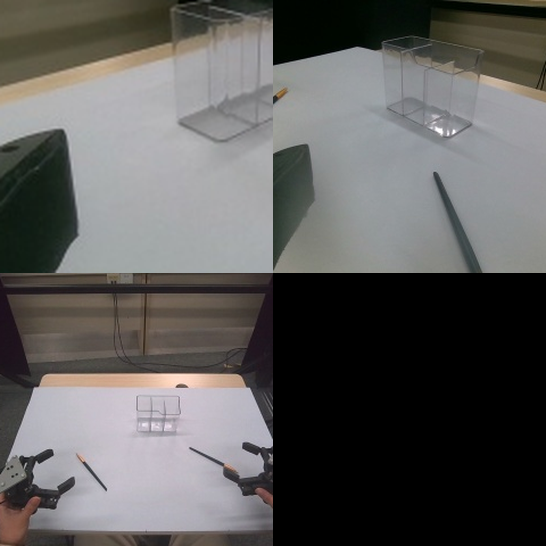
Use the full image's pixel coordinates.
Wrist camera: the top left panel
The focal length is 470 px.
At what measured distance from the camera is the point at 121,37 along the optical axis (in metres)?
1.920

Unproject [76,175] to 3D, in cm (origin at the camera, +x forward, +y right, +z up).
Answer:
(35.2, -4.0, -2.7)

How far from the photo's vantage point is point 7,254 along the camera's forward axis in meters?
0.070

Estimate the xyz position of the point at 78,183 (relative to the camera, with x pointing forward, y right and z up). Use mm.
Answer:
(342, -37, -32)

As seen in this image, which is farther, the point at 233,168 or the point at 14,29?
the point at 14,29

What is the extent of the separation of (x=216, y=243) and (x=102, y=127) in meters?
0.178

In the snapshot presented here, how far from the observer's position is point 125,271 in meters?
0.260

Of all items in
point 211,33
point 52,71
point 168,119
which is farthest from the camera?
point 52,71

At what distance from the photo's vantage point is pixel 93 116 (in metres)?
0.437

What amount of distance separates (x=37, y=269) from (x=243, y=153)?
29.5 cm

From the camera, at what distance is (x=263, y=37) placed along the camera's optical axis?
354 millimetres

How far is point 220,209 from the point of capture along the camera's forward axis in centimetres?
29.6

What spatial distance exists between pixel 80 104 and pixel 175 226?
0.209 m

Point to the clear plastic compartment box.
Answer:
[243, 61]

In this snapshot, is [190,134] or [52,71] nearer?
[190,134]

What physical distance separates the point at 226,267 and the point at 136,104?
232mm

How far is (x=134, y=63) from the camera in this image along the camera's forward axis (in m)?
0.621

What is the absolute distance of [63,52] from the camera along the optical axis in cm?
179.1
